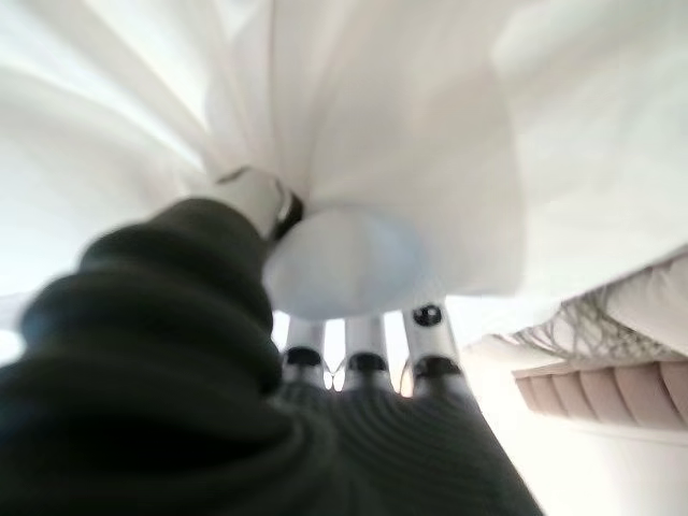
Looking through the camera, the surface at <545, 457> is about 1.4m away.
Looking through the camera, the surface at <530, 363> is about 1.2m away.
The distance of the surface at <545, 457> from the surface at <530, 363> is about 0.6m.
